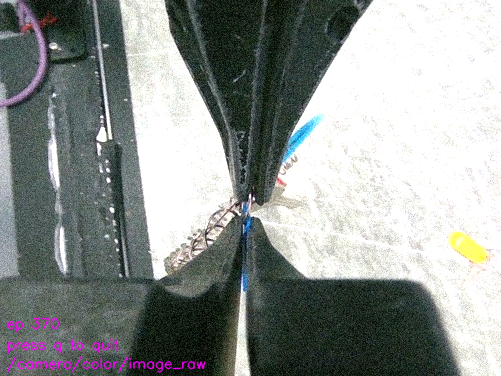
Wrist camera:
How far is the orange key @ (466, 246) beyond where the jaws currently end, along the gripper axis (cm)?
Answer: ~10.8cm
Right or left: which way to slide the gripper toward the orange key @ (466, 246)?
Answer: Right
